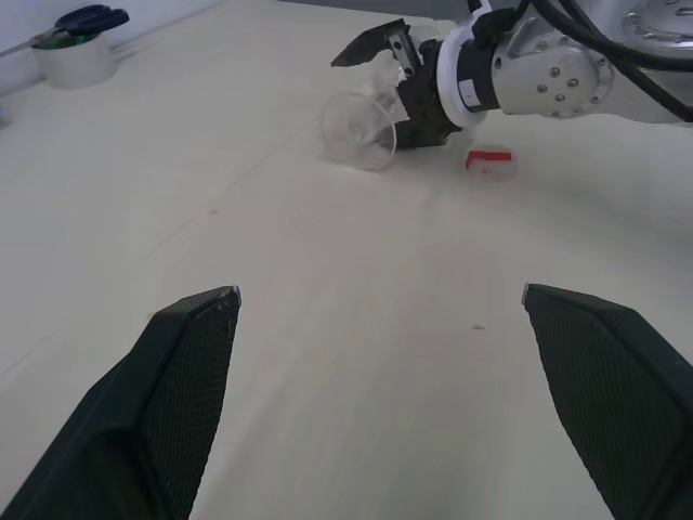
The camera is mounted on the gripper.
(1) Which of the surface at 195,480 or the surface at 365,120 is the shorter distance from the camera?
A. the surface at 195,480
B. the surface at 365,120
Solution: A
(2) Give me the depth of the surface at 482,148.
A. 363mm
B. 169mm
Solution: A
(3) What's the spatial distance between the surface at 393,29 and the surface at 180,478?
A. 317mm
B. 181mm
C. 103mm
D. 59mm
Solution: A
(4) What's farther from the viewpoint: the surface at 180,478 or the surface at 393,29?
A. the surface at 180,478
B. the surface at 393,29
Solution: B
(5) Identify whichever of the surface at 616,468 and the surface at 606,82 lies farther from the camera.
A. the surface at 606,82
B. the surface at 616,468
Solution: A
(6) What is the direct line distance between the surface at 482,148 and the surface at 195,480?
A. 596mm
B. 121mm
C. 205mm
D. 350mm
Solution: D
